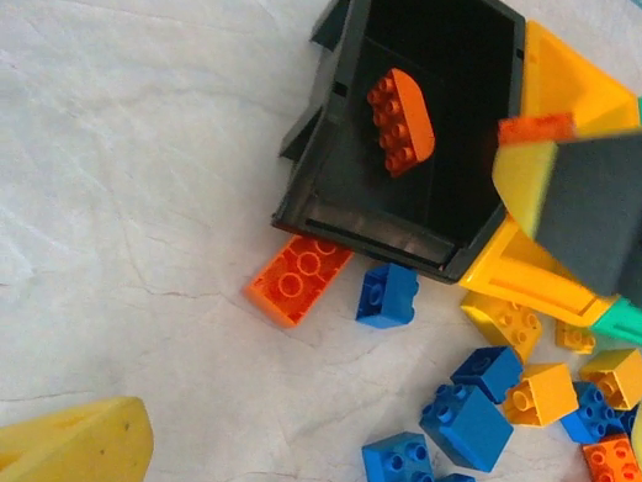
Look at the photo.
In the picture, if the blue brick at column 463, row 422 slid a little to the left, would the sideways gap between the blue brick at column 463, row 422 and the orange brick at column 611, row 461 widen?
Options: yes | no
yes
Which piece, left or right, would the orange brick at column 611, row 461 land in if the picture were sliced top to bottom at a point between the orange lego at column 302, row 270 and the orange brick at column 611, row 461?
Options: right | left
right
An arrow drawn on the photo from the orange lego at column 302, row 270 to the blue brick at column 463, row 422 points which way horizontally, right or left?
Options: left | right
right
